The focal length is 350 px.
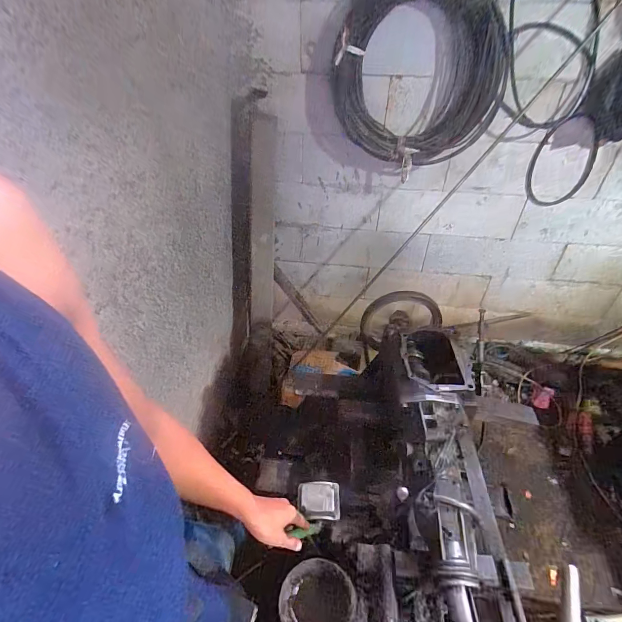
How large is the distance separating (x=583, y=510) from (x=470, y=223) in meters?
1.210

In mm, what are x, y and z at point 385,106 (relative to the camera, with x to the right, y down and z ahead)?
(289, -796, 1343)

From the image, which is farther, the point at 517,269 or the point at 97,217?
the point at 517,269

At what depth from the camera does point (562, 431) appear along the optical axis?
1.542m

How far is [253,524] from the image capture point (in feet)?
1.752

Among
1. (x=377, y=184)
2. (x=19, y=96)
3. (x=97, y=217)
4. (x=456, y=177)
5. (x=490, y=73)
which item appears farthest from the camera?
(x=377, y=184)

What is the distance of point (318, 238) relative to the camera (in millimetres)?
1677

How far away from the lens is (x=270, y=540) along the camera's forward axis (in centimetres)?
54.8

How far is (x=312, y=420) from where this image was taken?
1520 millimetres

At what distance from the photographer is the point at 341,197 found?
4.925 ft

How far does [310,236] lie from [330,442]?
0.944 m

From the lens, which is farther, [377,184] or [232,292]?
[232,292]

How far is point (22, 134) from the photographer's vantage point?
561mm

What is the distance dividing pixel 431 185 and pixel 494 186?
0.890 ft

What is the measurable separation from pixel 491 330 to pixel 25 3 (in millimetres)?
1901

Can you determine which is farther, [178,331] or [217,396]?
[217,396]

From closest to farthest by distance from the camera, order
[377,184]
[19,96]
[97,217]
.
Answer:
1. [19,96]
2. [97,217]
3. [377,184]

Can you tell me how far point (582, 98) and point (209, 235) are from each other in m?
1.354

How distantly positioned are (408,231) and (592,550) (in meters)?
1.347

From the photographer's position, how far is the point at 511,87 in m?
1.006

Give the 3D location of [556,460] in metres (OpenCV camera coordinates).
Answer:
(1.048, 0.639, 1.477)

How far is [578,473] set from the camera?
1.426m

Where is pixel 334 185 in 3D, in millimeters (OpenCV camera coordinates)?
(100, -536, 1474)
